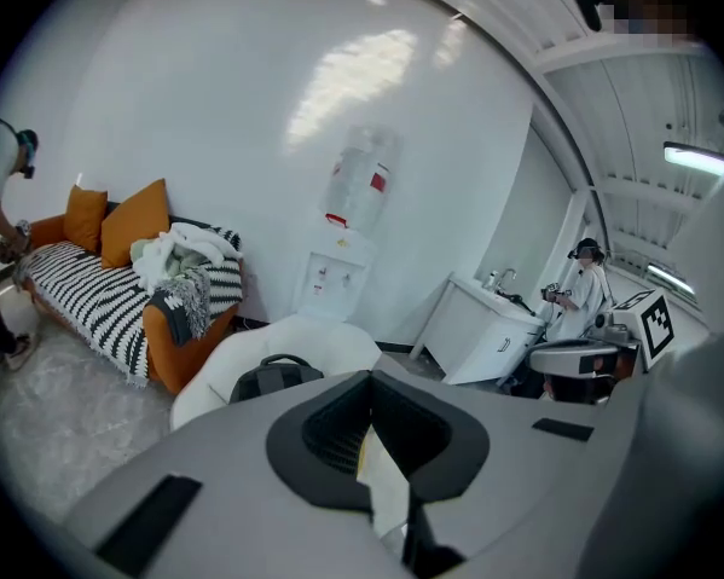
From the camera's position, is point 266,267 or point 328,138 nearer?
point 328,138

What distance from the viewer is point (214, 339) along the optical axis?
28.23 inches

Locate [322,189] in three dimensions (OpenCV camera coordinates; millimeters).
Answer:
(-214, -532, 882)

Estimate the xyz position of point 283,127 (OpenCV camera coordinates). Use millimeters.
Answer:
(-408, -823, 698)

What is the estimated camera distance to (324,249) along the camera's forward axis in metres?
0.718

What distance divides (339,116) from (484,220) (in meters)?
1.184

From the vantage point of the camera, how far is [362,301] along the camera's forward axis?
48.48 inches

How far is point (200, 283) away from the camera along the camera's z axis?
53.6cm

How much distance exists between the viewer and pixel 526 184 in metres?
1.225

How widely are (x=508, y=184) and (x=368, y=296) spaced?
4.608ft

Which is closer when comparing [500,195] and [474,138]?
[474,138]

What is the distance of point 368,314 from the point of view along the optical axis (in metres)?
1.294

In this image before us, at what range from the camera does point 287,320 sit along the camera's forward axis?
679mm

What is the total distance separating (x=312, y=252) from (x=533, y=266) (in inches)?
99.53

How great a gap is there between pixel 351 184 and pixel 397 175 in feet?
1.344

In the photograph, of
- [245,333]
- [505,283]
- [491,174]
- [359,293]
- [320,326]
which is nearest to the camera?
[245,333]

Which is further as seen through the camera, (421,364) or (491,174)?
(421,364)

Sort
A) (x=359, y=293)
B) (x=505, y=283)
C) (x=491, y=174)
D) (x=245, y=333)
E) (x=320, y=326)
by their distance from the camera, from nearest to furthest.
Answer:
(x=245, y=333) < (x=320, y=326) < (x=359, y=293) < (x=491, y=174) < (x=505, y=283)

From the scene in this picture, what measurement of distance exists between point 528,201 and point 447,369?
5.899ft

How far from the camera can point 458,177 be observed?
97.7 centimetres

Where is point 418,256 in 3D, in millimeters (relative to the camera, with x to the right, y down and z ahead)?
(379, -217, 1170)

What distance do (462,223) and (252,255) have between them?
1371mm

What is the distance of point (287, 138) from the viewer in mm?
728
